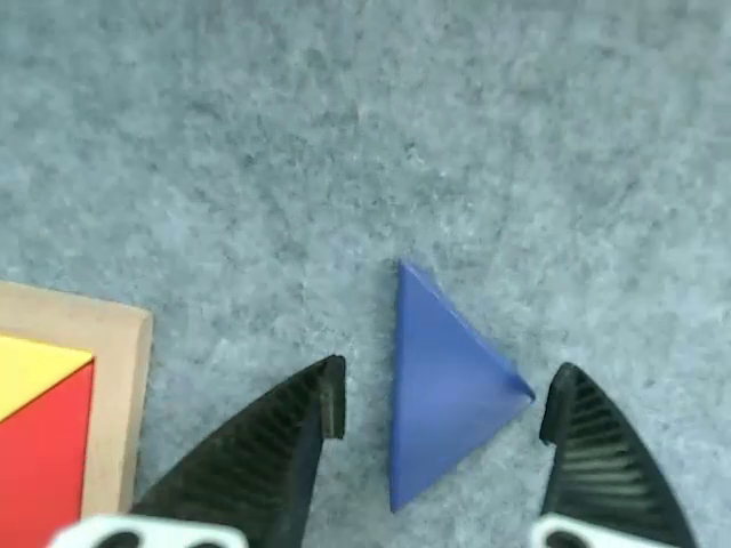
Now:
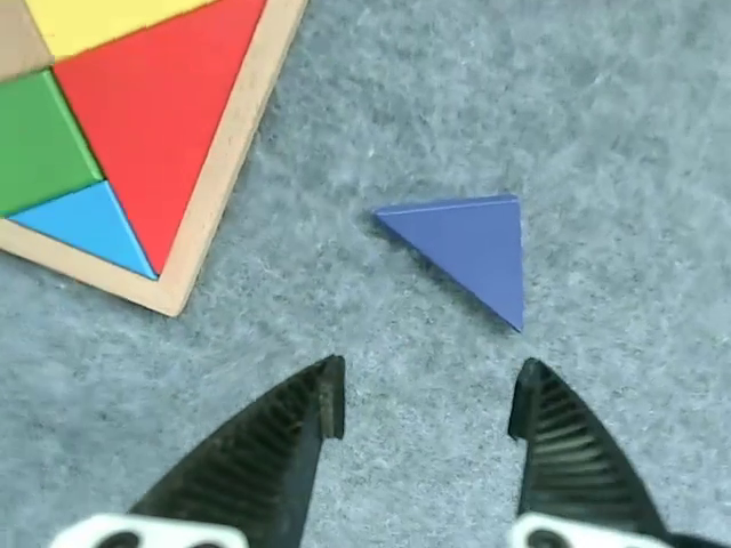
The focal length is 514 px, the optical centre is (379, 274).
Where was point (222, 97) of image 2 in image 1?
[75, 482]
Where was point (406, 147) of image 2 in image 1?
hidden
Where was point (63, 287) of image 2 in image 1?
out of view
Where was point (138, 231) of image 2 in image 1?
out of view
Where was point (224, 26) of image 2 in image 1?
[55, 412]
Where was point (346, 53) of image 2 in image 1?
[208, 384]
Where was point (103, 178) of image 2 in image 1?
out of view
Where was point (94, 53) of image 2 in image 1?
out of view
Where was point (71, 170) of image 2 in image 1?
out of view
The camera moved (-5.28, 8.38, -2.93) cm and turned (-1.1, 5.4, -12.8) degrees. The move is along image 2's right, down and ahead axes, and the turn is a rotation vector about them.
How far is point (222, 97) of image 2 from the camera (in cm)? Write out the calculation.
Same point in image 1: (75, 482)
Lens distortion: small
Corrected for the turn = (75, 482) rotated by (1.1, -5.4, 12.8) degrees = (-33, 402)
Disparity in y = 402 - 97 = 305 px
Pixels from centre = 402 - 274 = 128 px
Depth = (focal length * move down - pixels from centre * move ahead) / disparity = (514 * 8.38 - 128 * (-2.93)) / 305 = (4307.32 - (-375.04)) / 305 = 4682.36 / 305 = 15.4 cm
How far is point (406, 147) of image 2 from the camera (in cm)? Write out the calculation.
Same point in image 1: hidden, so can't triangulate
Depth: about 16.9 cm
